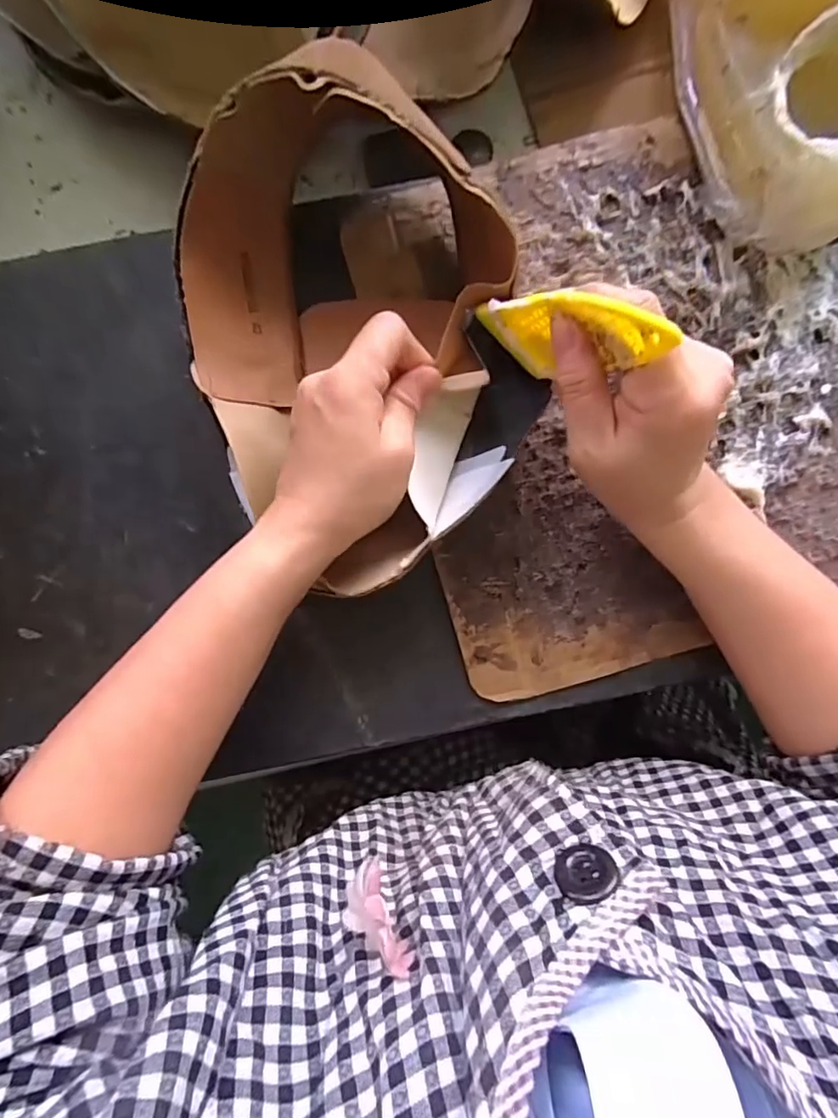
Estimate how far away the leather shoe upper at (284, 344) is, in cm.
25.9
